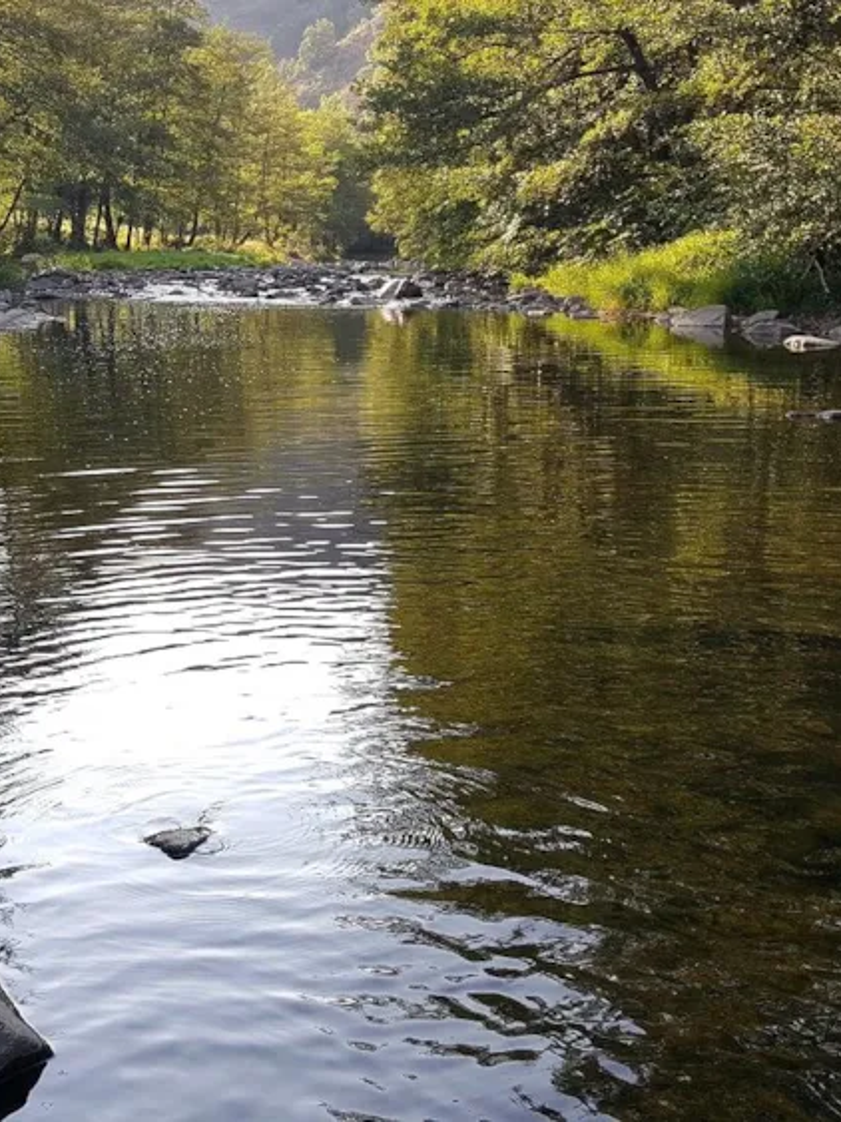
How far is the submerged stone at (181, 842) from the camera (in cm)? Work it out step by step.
Opposite edges: (143, 843), (212, 833)
Physical span ≈ 30.4 cm
Apparent span = sqrt((212 - 143)^2 + (843 - 833)^2) = 70 px
Focal length ≈ 1410 px
Distance from the camera = focal length * physical span / apparent span = 1410 * 30.4 / 70 = 612.3 cm
